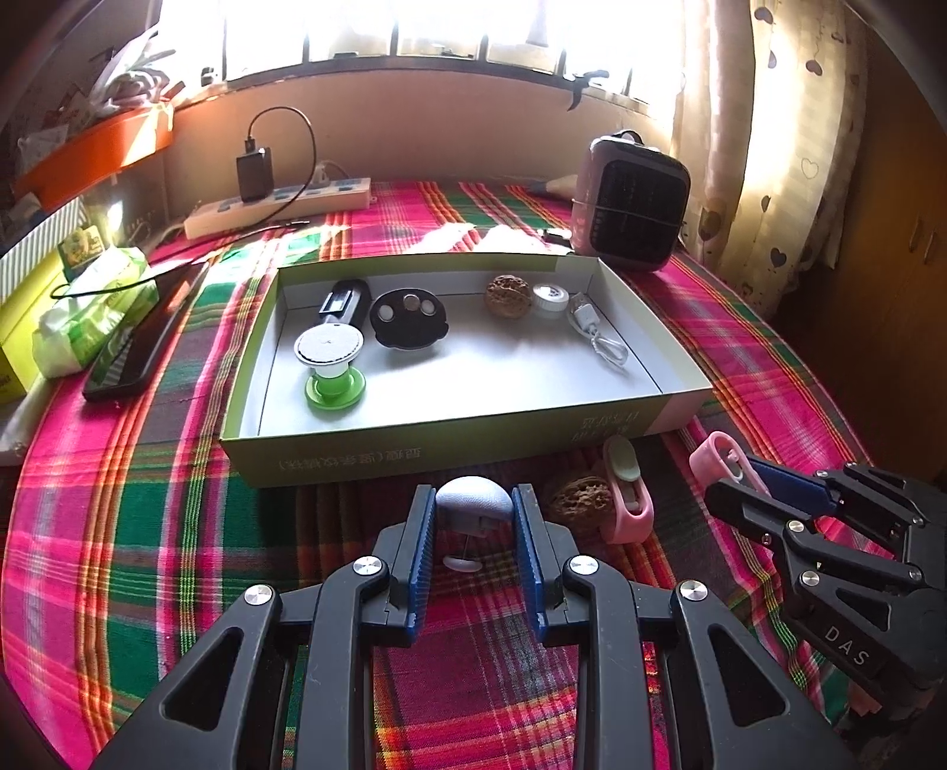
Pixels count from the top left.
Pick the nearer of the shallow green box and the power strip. The shallow green box
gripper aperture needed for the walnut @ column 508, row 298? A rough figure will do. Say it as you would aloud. Three centimetres
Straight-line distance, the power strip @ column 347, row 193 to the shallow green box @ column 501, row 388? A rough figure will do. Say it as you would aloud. Thirty-three centimetres
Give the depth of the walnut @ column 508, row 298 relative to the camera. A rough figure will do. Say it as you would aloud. Twenty-three centimetres
